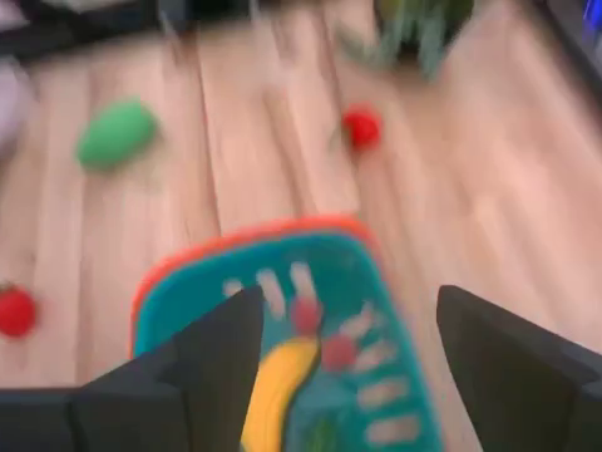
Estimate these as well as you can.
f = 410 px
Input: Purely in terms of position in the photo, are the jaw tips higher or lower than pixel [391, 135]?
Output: lower
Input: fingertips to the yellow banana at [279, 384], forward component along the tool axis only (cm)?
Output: approx. 15.0 centimetres
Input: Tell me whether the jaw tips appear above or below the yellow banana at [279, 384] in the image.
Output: above
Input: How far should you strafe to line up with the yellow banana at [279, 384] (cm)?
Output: 4.0 centimetres to the left
